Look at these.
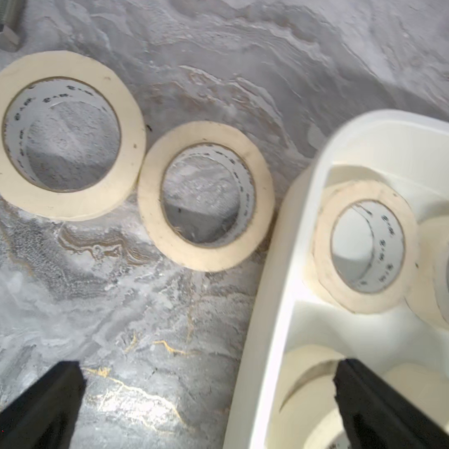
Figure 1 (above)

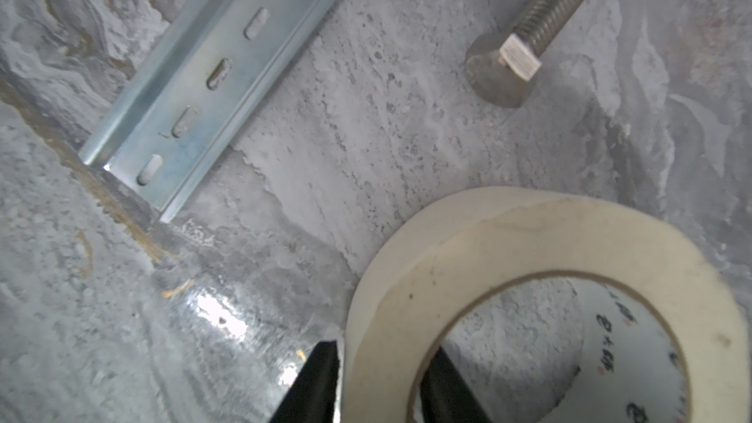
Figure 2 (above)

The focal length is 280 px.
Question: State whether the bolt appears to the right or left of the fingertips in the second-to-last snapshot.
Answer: Left.

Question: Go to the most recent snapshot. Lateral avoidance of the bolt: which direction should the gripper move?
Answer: Left.

